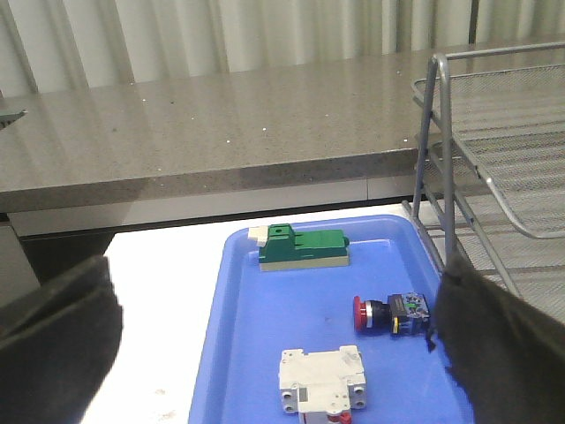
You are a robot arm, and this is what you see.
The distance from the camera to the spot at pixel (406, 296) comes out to 46.8 cm.
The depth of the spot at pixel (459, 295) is 8.9 cm.
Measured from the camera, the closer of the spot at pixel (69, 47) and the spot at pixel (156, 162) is the spot at pixel (156, 162).
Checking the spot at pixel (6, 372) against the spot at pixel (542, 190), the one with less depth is the spot at pixel (6, 372).
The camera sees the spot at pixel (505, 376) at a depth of 7.7 cm.
